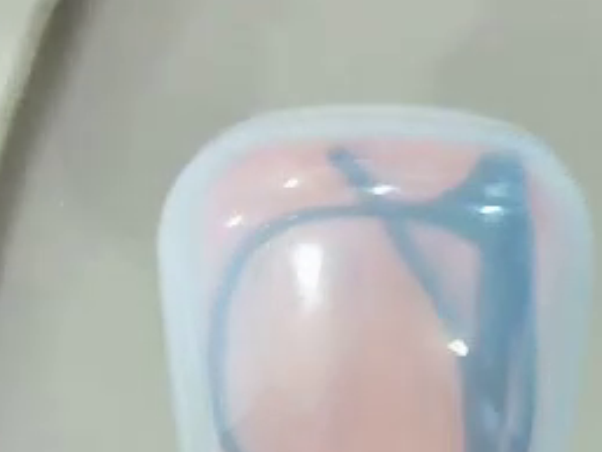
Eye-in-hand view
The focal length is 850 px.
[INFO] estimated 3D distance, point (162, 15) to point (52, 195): 2.8 in.
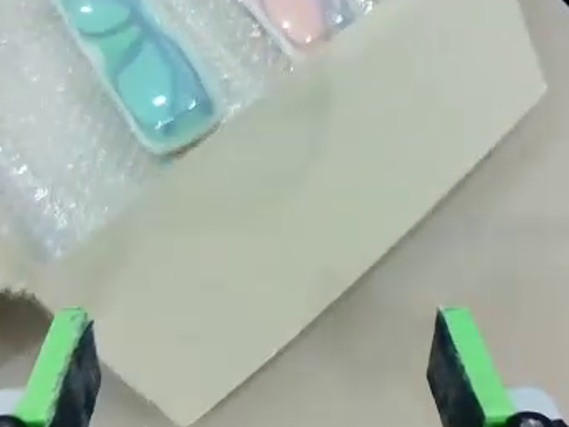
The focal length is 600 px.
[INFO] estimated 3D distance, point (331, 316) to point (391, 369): 2.0 in.
